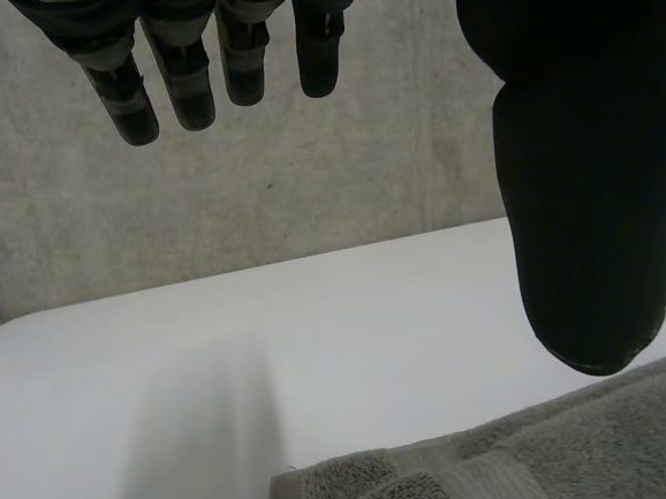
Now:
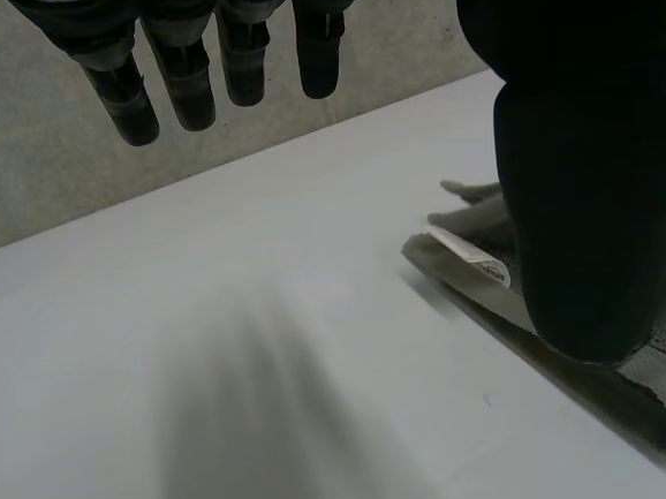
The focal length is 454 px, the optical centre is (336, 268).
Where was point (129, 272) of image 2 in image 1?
[189, 369]
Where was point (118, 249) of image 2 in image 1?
[182, 336]
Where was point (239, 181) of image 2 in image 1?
[322, 279]
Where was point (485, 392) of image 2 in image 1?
out of view
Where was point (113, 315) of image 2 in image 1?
[162, 425]
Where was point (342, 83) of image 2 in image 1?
[444, 191]
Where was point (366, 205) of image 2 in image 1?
[475, 341]
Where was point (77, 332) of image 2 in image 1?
[117, 440]
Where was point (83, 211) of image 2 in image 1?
[155, 282]
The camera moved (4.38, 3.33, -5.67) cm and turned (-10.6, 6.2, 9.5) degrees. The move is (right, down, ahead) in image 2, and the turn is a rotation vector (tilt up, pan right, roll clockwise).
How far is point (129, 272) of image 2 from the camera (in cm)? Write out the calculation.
Same point in image 1: (189, 369)
Lens distortion: small
Corrected for the turn = (189, 369) rotated by (10.6, -6.2, -9.5) degrees = (150, 313)
Shift in y = 313 - 272 = 41 px
Pixels from centre = 313 - 268 = 45 px
Depth = (focal length * move down - pixels from centre * move ahead) / shift = (454 * 3.33 - 45 * (-5.67)) / 41 = (1511.82 - (-255.15)) / 41 = 1766.97 / 41 = 43.1 cm
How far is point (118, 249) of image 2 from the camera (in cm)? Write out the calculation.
Same point in image 1: (182, 336)
Lens distortion: small
Corrected for the turn = (182, 336) rotated by (10.6, -6.2, -9.5) degrees = (135, 282)
Shift in y = 282 - 249 = 33 px
Pixels from centre = 282 - 268 = 14 px
Depth = (focal length * move down - pixels from centre * move ahead) / shift = (454 * 3.33 - 14 * (-5.67)) / 33 = (1511.82 - (-79.38)) / 33 = 1591.2 / 33 = 48.2 cm
